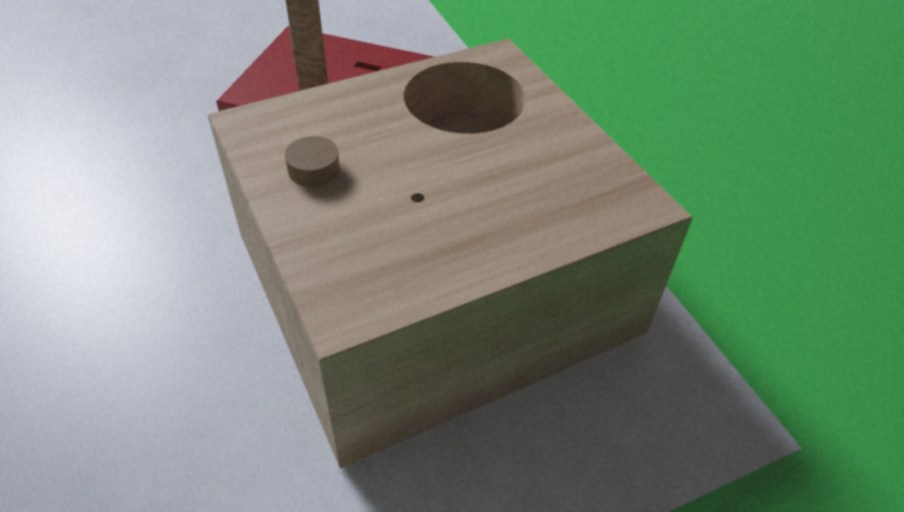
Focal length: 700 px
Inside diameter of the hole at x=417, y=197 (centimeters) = 0.4
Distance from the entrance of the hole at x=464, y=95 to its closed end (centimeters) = 2.4
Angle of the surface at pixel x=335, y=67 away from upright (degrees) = 90
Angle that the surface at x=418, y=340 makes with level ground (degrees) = 90
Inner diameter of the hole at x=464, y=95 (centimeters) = 4.5
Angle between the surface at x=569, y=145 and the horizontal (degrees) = 0
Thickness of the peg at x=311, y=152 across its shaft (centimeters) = 1.7
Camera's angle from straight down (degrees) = 42
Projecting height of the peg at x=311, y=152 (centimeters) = 0.7
